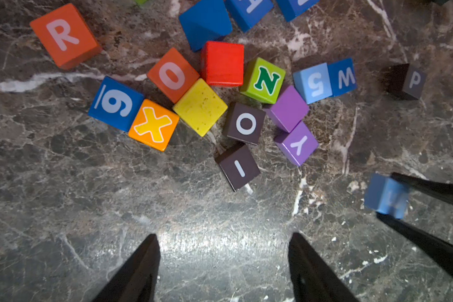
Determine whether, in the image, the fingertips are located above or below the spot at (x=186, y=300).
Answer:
above
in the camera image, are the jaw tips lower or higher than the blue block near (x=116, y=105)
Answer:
lower
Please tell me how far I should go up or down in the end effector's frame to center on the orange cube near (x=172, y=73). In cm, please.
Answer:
up: 4.8
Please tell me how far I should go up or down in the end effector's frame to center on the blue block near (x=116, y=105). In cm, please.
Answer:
up: 3.1
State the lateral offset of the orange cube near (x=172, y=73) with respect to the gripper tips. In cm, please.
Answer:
left: 3.8
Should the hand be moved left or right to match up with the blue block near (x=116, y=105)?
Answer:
left
